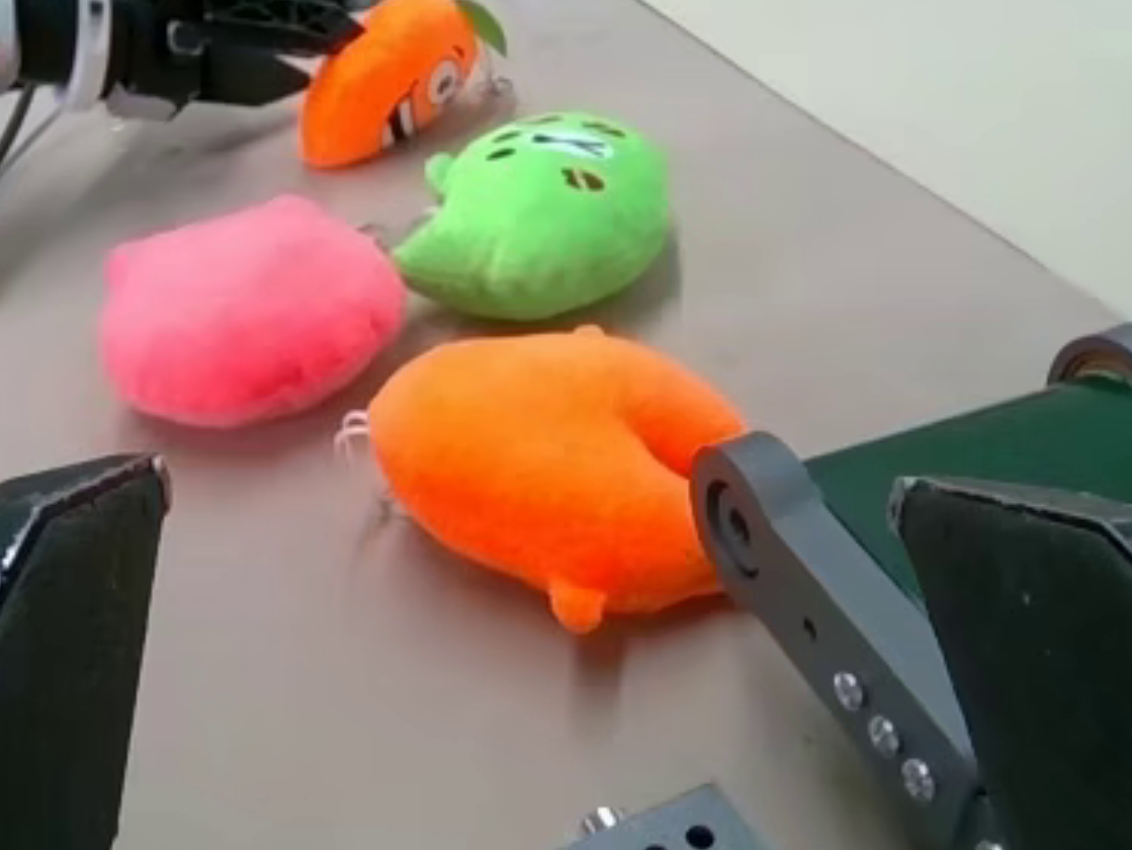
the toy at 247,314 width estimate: 9.5 centimetres
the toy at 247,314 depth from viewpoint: 36.2 centimetres
